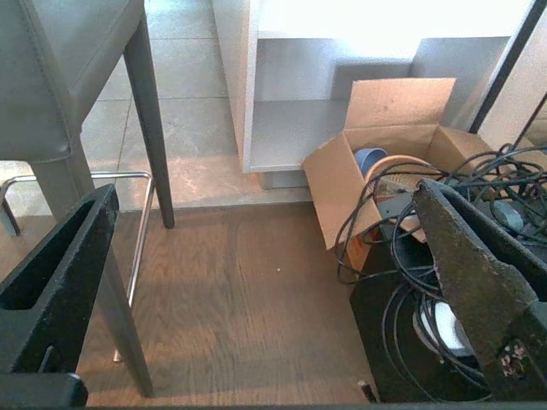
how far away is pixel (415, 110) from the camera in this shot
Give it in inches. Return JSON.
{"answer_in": 35.6}
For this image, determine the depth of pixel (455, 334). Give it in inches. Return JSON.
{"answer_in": 20.4}
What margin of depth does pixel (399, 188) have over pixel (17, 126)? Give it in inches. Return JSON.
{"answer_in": 23.7}
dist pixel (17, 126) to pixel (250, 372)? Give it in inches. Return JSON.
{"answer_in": 23.2}
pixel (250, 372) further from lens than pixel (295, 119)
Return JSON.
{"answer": false}
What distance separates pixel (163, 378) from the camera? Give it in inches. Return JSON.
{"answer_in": 26.9}
